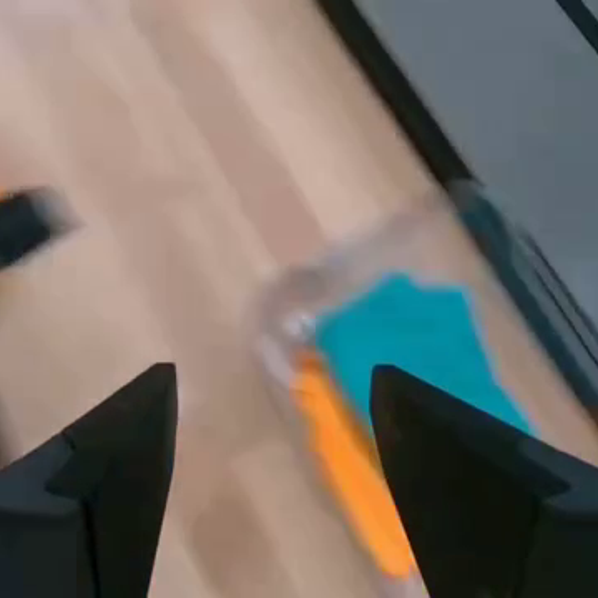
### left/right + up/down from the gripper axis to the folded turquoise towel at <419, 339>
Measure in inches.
right: 3.8in, down: 3.1in

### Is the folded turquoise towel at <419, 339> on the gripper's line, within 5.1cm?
no

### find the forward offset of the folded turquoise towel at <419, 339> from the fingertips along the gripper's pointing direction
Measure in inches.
7.7in

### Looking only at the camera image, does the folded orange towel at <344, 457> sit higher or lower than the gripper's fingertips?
lower

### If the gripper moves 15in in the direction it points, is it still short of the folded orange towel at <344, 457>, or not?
no

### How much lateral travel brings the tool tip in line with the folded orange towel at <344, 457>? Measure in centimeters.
right: 5.4cm

